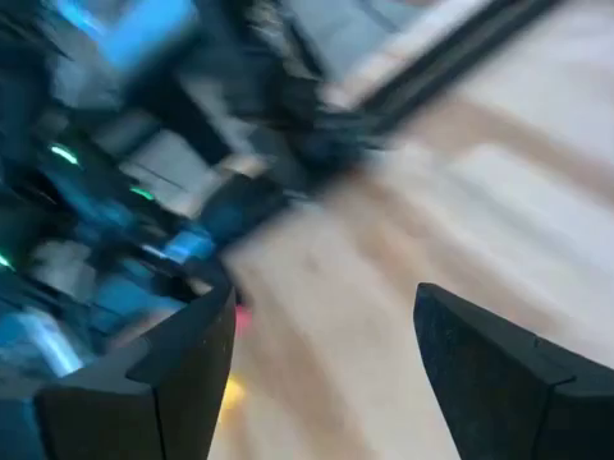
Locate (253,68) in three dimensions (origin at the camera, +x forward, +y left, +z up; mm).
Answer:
(404, 53, 159)

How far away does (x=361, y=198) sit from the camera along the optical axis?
1.558ft

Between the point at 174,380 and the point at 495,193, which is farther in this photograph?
the point at 495,193

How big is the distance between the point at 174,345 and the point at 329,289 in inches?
13.99

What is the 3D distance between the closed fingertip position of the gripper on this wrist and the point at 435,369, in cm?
3.1

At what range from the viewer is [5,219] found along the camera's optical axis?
0.916 ft

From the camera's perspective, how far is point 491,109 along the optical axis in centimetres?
46.3

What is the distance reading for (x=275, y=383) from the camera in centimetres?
38.2

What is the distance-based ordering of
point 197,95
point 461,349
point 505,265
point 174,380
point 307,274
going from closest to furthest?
point 174,380 < point 461,349 < point 505,265 < point 307,274 < point 197,95

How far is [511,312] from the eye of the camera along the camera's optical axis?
0.325 m

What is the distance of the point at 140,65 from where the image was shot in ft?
2.422

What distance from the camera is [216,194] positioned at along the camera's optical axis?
583mm

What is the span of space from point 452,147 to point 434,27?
0.244 metres

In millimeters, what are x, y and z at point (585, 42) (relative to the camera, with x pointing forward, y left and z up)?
(456, -297, 200)

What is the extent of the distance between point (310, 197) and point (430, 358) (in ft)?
1.377

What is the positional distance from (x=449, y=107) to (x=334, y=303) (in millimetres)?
273

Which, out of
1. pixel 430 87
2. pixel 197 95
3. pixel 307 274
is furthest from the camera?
pixel 197 95

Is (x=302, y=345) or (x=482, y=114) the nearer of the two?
(x=302, y=345)

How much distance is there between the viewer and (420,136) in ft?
1.606

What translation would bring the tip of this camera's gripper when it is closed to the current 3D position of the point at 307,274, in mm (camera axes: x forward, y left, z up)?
(334, 5, -28)

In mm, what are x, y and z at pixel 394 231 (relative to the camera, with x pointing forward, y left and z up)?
(424, -88, -2)

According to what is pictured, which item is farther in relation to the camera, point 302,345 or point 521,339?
point 302,345

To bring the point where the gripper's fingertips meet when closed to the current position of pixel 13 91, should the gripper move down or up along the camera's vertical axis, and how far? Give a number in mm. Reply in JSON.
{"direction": "up", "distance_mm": 111}

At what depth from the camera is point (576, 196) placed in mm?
358

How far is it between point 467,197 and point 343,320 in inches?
6.64

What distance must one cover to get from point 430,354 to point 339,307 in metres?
0.307

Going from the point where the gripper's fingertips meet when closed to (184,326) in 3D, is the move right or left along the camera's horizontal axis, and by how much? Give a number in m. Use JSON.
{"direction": "left", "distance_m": 0.028}
